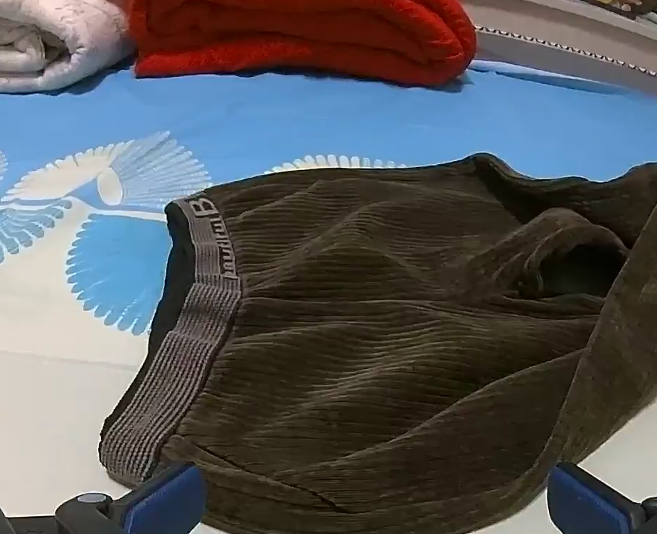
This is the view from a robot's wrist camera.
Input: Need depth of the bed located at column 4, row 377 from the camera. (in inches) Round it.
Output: Around 12 inches.
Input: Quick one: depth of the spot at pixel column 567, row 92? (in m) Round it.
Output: Around 0.76 metres.
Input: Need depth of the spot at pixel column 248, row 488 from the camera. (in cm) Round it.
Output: Around 25 centimetres.
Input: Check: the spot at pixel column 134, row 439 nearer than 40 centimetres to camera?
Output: Yes.
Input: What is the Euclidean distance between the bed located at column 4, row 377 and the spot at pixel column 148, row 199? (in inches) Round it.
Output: Around 8 inches.
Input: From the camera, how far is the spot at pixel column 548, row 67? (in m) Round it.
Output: Around 0.90 metres.
